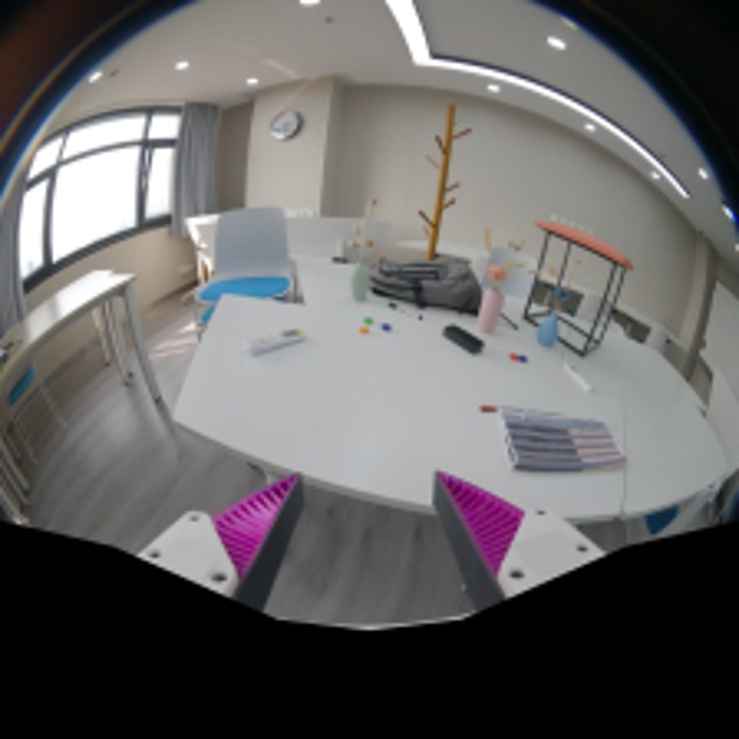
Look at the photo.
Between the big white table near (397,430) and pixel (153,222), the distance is 3.31m.
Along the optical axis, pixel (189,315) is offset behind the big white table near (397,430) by 2.04m.
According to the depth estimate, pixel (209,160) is 2.23m from the camera.
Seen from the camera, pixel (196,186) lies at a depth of 2.32m.
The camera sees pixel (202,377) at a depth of 0.58m.
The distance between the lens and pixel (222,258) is 1.32m.
